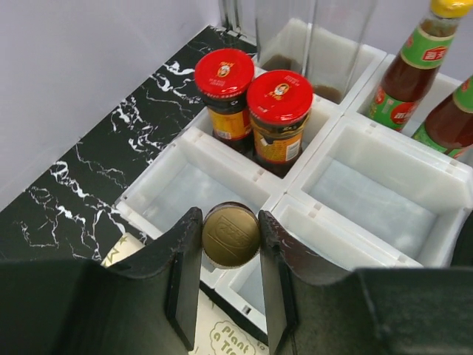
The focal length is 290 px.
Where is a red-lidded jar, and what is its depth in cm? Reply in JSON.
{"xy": [279, 94], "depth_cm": 28.4}
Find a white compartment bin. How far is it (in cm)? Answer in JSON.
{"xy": [392, 190], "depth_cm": 37.0}
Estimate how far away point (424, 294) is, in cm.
3.2
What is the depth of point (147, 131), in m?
0.457
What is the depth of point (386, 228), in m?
0.351
